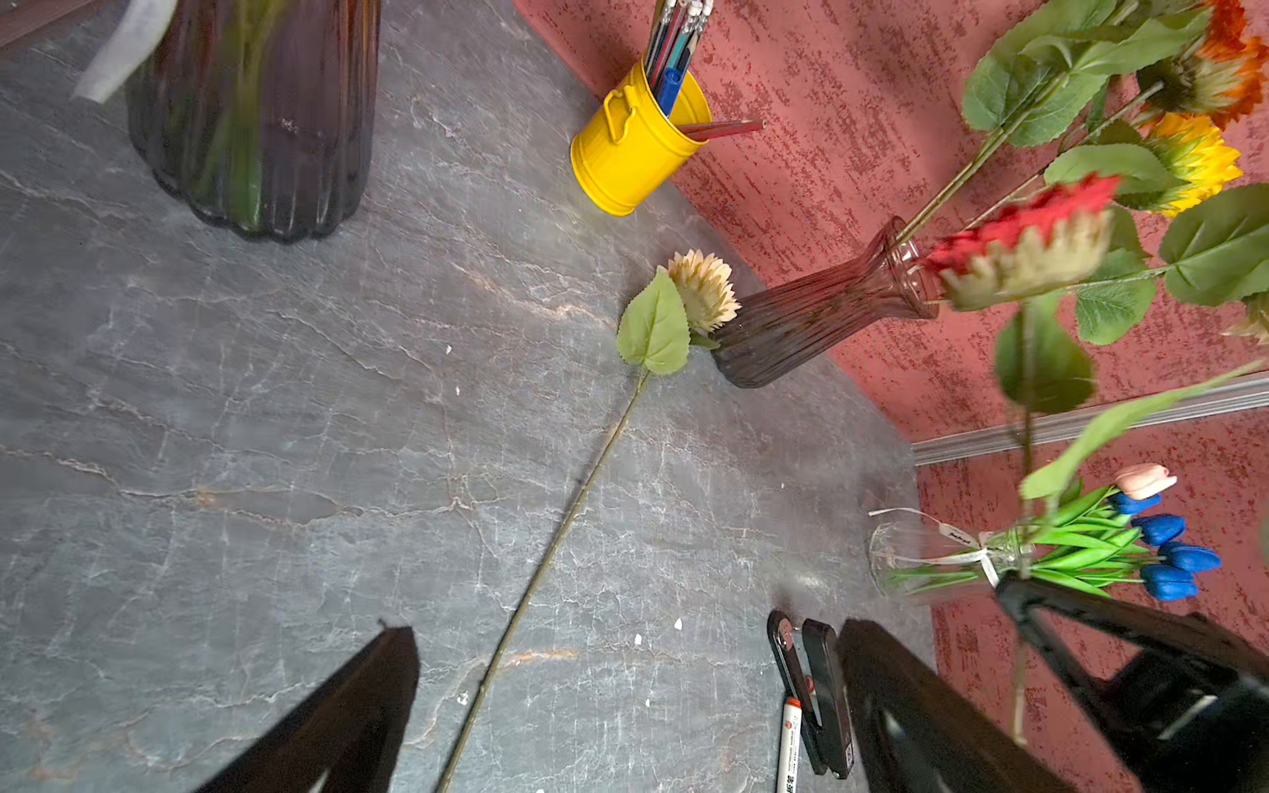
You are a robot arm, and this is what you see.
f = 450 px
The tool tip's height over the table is 9 inches.
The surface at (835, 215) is 5 inches above the table.
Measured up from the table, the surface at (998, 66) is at 12 inches.
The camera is 12 inches above the table.
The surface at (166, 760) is 0 inches above the table.
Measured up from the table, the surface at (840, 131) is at 7 inches.
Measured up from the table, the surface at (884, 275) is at 8 inches.
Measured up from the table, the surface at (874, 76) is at 9 inches.
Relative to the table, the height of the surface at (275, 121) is 3 inches.
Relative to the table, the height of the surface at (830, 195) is 5 inches.
